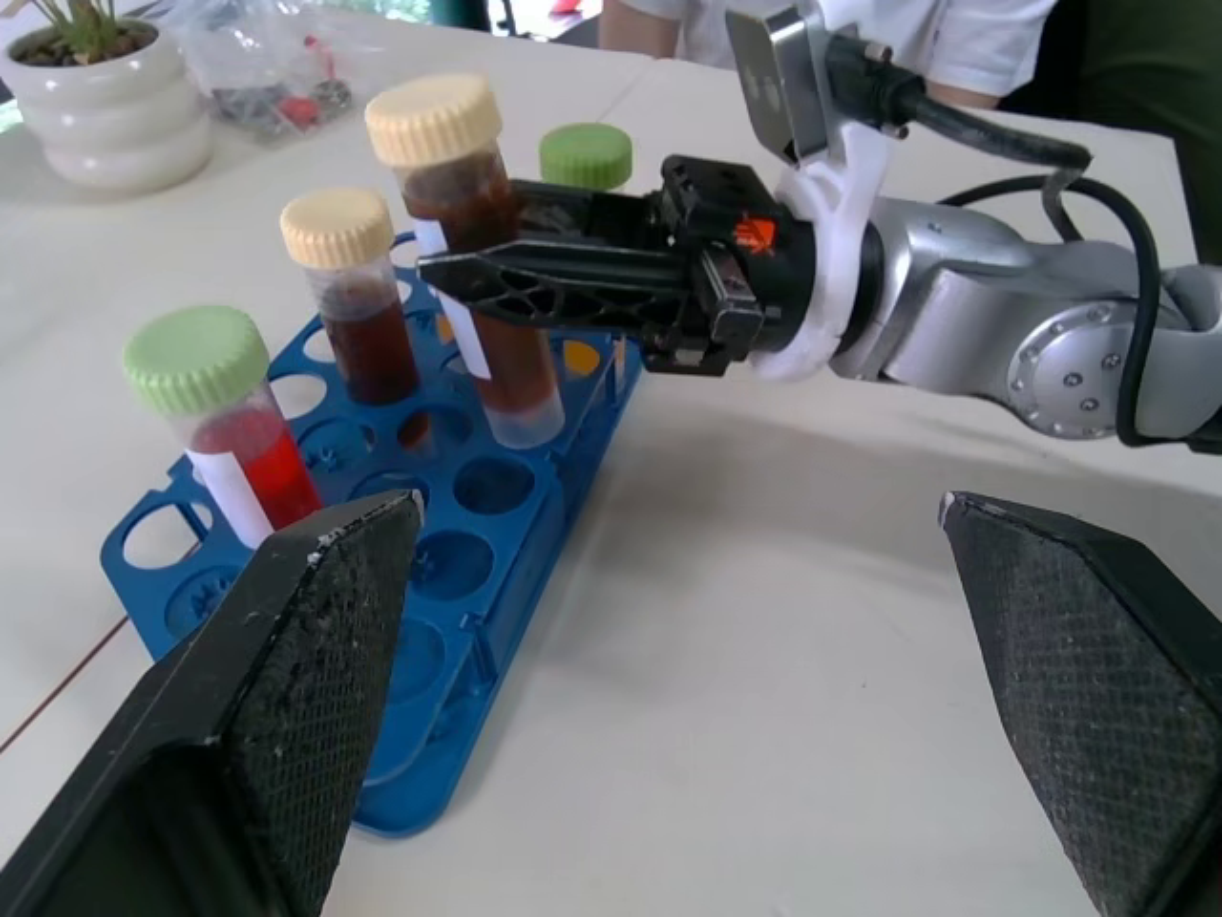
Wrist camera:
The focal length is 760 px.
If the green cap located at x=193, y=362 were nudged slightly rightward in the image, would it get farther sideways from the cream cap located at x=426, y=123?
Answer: no
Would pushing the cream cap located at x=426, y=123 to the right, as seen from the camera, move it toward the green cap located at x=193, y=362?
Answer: no
